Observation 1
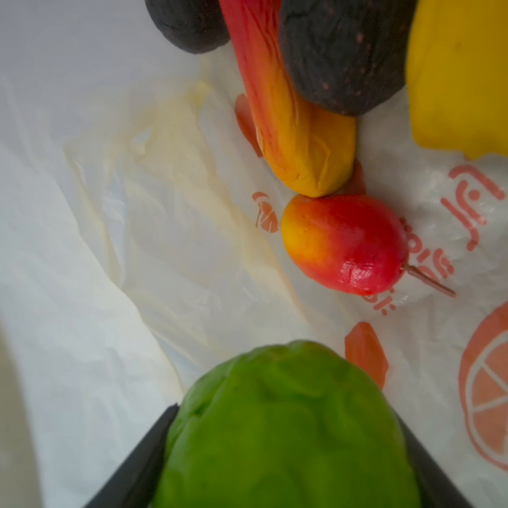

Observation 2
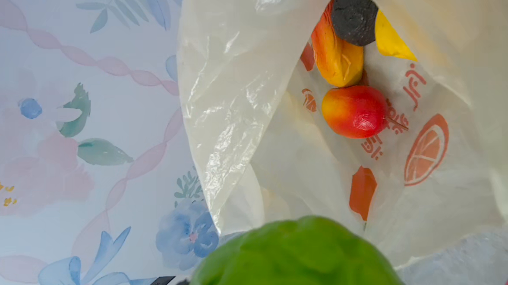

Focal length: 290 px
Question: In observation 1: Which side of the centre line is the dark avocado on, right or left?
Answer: right

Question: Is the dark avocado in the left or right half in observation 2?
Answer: right

